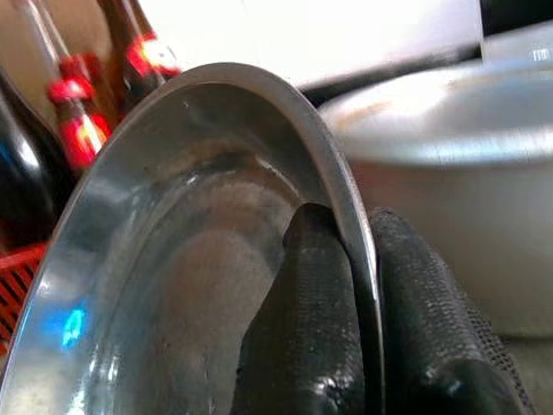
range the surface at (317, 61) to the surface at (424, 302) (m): 0.535
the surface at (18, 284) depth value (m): 0.348
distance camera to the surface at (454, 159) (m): 0.182
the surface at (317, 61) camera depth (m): 0.562
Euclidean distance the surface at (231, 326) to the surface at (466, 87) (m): 0.287
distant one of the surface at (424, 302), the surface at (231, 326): surface at (231, 326)
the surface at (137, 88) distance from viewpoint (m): 0.350
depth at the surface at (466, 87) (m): 0.345
